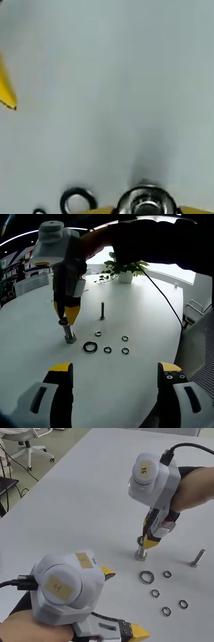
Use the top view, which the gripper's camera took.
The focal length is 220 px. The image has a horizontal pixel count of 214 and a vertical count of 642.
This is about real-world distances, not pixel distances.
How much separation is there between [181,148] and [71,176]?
10.2 centimetres

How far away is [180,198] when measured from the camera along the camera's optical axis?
0.165 m

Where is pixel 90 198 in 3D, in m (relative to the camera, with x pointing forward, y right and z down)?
(0.177, -0.016, 0.079)

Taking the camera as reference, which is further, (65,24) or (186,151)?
(65,24)

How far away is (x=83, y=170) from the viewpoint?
7.29 inches

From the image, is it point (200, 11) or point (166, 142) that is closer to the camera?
point (166, 142)

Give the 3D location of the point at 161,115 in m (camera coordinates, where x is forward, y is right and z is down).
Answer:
(0.185, 0.048, 0.008)

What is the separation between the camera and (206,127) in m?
0.176

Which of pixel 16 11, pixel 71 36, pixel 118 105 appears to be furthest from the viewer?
pixel 16 11

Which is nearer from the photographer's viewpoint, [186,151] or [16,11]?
[186,151]

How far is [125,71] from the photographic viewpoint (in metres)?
0.201

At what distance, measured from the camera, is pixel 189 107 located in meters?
0.183

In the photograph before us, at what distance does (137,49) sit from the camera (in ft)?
0.672

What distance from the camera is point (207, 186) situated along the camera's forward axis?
0.536 ft

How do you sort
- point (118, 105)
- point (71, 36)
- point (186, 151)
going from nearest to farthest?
point (186, 151), point (118, 105), point (71, 36)

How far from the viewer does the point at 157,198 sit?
4.58 inches

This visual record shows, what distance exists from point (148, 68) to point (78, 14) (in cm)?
10.3

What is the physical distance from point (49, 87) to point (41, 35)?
6.7 centimetres

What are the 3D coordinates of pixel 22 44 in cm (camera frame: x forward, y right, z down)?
(23.1, -9.9, -7.2)

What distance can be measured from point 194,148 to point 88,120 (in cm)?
9.7

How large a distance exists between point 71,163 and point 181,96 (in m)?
0.117

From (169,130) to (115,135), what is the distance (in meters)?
0.047

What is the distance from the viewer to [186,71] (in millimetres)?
191
